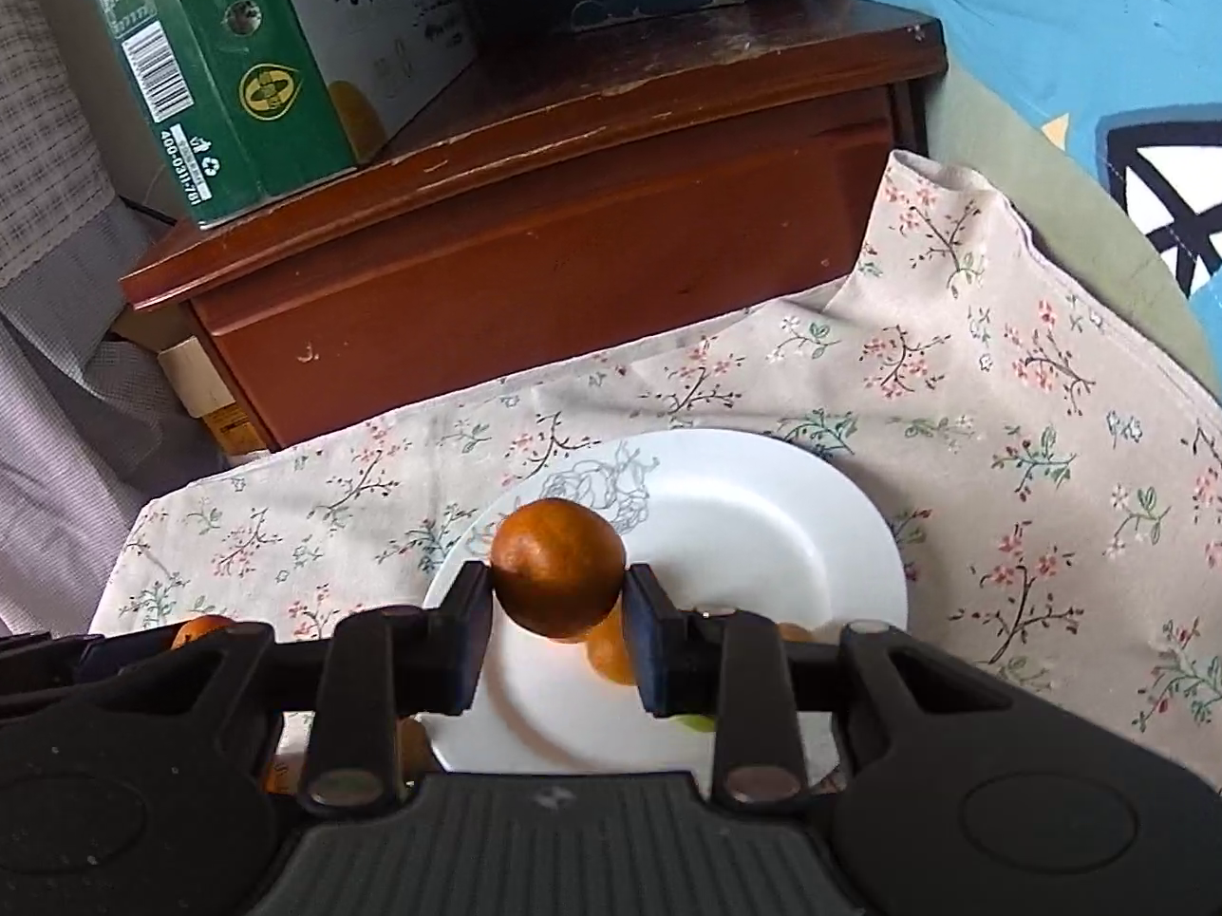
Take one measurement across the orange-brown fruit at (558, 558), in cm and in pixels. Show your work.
True span ≈ 2.8 cm
Endpoints: (536, 633), (575, 503)
Apparent span = sqrt((575 - 536)^2 + (633 - 503)^2) = 136 px
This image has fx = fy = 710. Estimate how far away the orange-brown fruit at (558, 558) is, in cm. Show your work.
Depth = focal length * true span / apparent span = 710 * 2.8 / 136 = 14.6 cm
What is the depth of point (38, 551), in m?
0.553
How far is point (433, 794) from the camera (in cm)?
5.5
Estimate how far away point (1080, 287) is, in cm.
21.6
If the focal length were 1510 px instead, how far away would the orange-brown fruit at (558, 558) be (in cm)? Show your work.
Depth = focal length * true span / apparent span = 1510 * 2.8 / 136 = 31.1 cm
